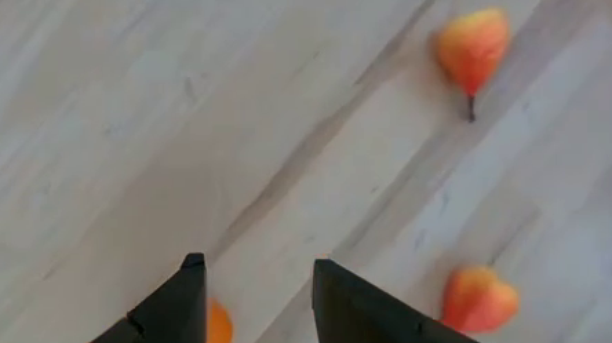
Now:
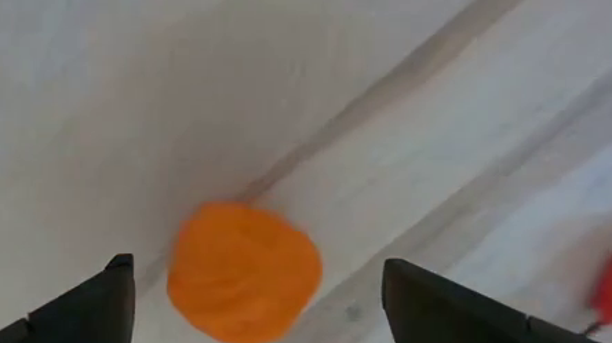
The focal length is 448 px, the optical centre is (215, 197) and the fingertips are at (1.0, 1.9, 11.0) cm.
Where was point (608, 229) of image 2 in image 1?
[443, 260]
